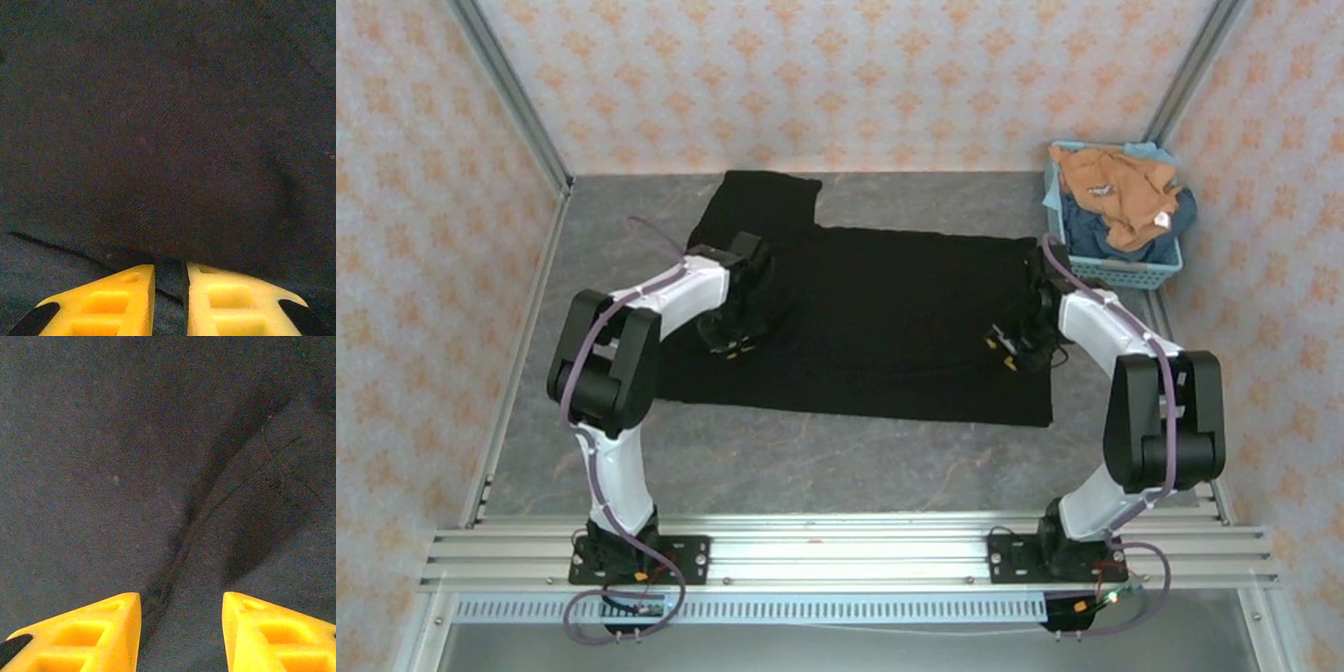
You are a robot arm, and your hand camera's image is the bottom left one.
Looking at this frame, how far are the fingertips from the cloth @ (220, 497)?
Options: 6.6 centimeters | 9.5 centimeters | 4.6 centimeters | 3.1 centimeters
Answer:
4.6 centimeters
